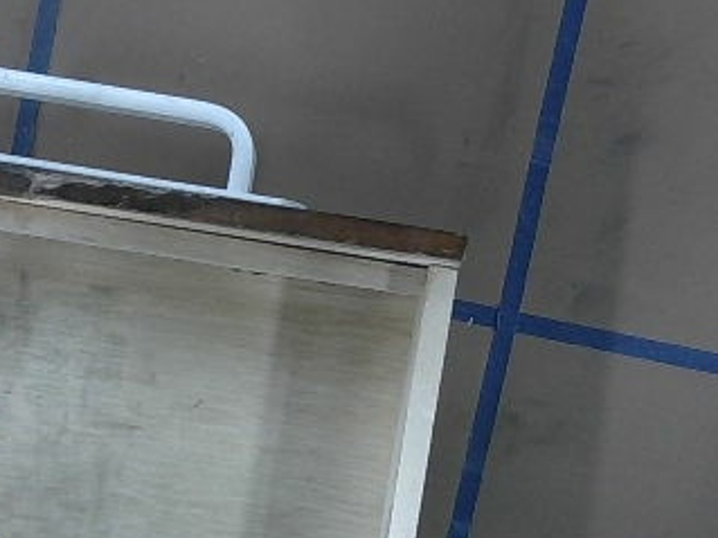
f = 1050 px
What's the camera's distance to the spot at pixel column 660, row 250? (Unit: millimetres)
492 millimetres
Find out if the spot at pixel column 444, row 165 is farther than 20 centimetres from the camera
yes
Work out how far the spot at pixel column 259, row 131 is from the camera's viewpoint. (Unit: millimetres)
494 millimetres
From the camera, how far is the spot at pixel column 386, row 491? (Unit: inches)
15 inches
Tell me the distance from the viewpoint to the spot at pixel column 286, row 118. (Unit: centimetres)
49 centimetres
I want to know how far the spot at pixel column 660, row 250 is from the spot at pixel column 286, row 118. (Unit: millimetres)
187 millimetres
